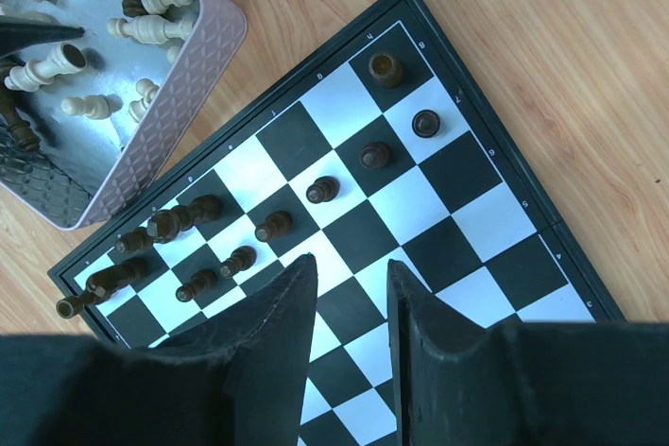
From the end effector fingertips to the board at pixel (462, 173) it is 11.3 cm.
